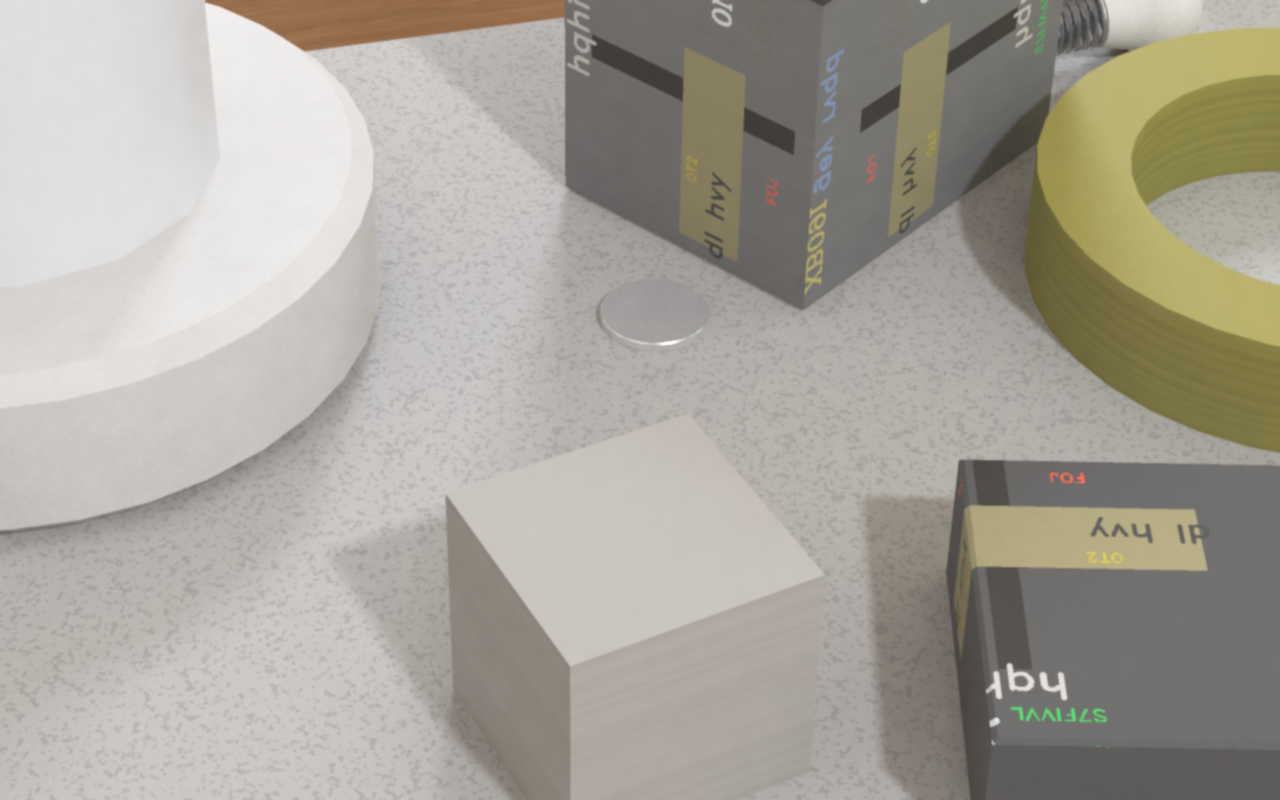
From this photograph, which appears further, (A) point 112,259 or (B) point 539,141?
(B) point 539,141

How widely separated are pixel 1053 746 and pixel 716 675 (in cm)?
5.2

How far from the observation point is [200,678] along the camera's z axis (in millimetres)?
463

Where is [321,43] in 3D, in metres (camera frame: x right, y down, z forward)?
(-0.220, -0.247, 1.926)

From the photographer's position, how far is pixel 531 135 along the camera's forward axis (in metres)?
0.591

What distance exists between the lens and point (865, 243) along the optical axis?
1.807ft

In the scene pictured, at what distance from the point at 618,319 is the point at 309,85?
7.5cm

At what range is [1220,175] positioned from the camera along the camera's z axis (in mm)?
583

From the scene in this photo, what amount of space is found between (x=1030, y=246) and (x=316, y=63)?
0.478 feet

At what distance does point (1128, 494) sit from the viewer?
461 millimetres

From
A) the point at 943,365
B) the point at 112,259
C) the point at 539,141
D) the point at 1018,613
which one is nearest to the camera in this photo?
the point at 1018,613

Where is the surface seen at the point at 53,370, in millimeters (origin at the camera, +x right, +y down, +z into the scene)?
(-99, -5, 471)

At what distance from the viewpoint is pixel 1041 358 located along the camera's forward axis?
0.534 metres

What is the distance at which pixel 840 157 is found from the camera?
1.734 ft

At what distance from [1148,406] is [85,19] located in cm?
20.7

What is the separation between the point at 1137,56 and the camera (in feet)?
1.882

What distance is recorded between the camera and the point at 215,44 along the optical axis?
552 millimetres

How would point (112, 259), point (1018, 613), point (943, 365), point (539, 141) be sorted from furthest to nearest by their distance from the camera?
point (539, 141) > point (943, 365) > point (112, 259) > point (1018, 613)

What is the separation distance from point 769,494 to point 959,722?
64 mm

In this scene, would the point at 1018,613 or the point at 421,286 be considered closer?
the point at 1018,613

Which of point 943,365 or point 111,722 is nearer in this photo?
point 111,722

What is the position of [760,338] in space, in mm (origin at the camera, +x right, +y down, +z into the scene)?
(23, -12, 537)

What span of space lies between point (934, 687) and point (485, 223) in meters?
0.154
